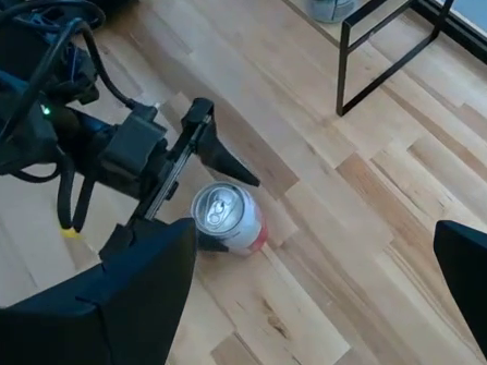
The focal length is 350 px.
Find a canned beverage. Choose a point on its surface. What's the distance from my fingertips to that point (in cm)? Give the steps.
Where the fingertips would meet: pixel (325, 232), depth: about 10.9 cm
Canned beverage: pixel (227, 215), depth: about 34.3 cm
Forward = object depth - fingertip depth = 34.3 - 10.9 = 23.4 cm
Right of the fingertips: about -7.3 cm
Down from the fingertips: about 2.3 cm
Total distance = sqrt(forward^2 + right^2 + down^2) = sqrt(23.4^2 + (-7.3)^2 + 2.3^2) = 24.6 cm
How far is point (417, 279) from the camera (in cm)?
42.4
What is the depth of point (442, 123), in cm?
48.8
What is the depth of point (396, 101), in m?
0.51
